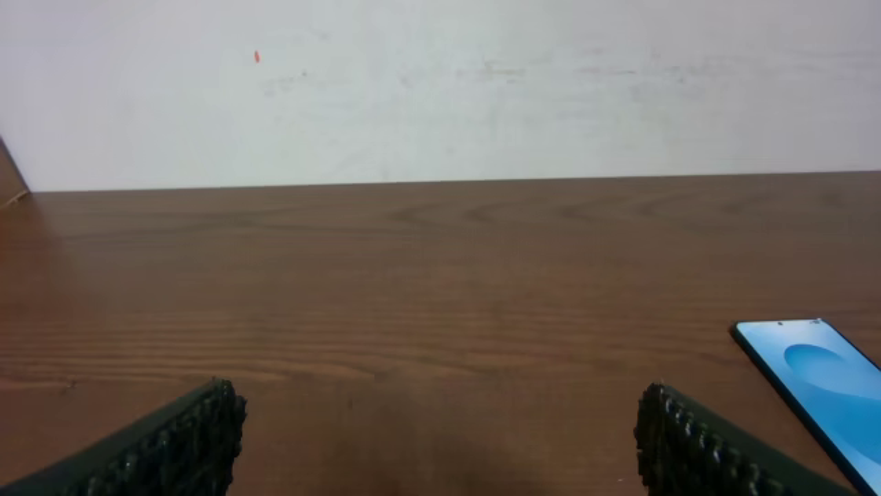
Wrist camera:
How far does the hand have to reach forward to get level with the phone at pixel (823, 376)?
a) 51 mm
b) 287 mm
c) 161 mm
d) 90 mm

c) 161 mm

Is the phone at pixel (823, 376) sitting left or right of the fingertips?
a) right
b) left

a) right

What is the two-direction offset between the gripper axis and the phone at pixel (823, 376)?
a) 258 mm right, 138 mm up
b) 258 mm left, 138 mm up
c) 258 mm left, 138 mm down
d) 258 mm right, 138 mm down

d) 258 mm right, 138 mm down

